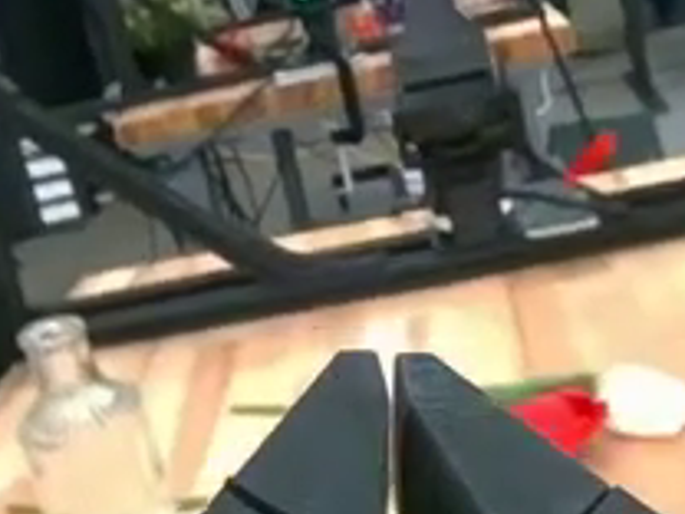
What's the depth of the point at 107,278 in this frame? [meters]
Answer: 0.957 m
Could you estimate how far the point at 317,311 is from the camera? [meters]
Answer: 0.769 m
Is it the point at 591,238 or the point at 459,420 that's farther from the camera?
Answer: The point at 591,238
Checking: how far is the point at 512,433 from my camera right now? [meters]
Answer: 0.086 m
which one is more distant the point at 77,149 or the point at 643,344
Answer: The point at 77,149
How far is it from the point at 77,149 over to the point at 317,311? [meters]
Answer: 0.209 m
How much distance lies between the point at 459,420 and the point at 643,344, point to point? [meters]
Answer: 0.544 m
